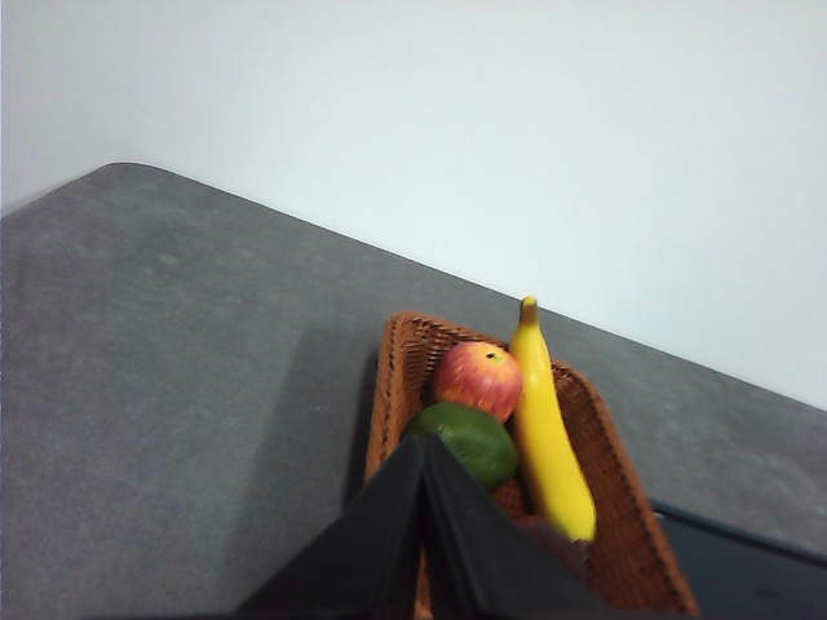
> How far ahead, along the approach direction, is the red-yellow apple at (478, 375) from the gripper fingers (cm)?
Roughly 28.3 cm.
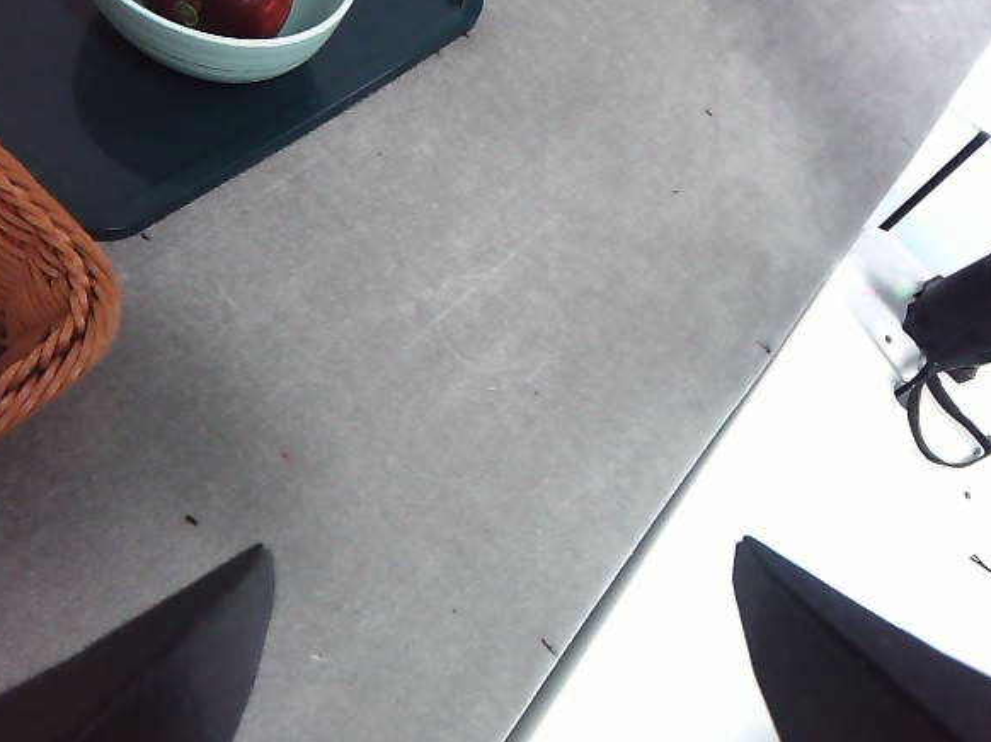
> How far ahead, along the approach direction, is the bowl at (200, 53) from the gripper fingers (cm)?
Roughly 23.1 cm.
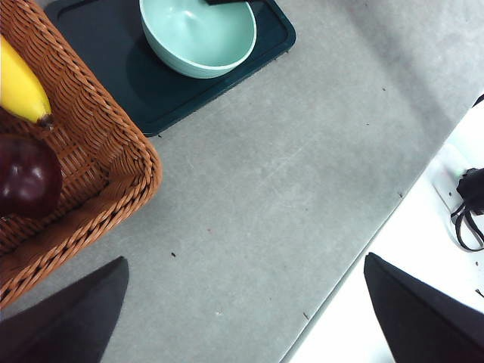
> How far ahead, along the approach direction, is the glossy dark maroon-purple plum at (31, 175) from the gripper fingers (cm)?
Roughly 12.5 cm.
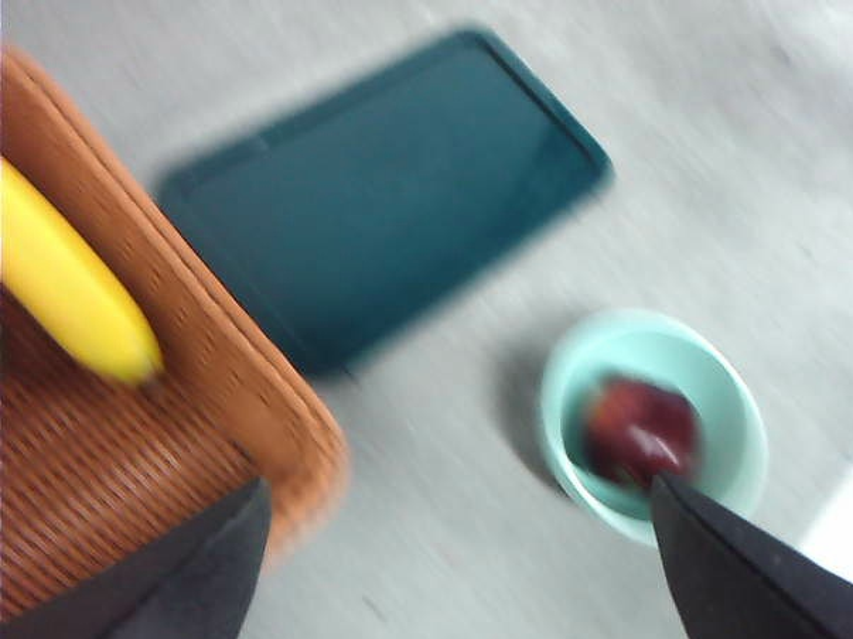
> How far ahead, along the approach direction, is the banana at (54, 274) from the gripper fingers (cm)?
Roughly 17.8 cm.
